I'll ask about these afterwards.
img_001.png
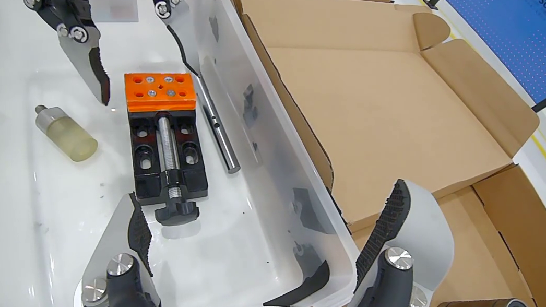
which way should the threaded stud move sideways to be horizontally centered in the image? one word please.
right
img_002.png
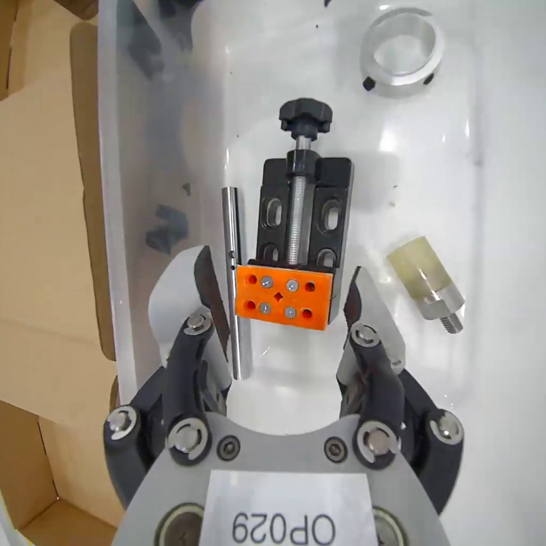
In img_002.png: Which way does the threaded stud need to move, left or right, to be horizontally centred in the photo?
left
